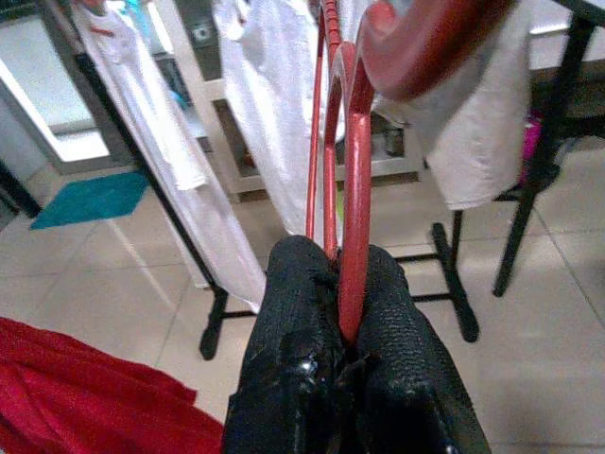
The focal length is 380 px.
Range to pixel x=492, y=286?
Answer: I'd estimate 38.0 in.
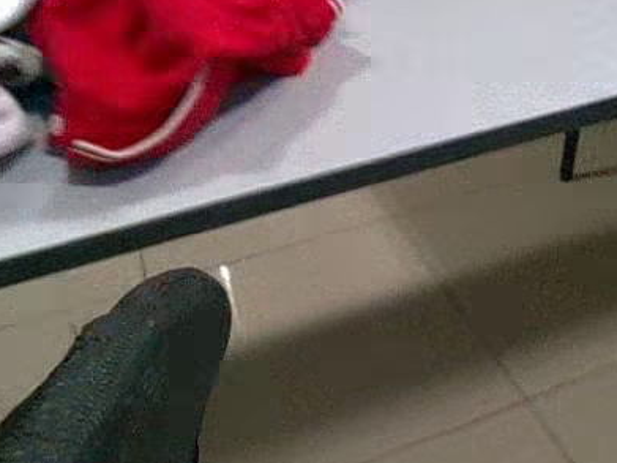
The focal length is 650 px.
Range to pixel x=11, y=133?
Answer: I'd estimate 12.1 in.
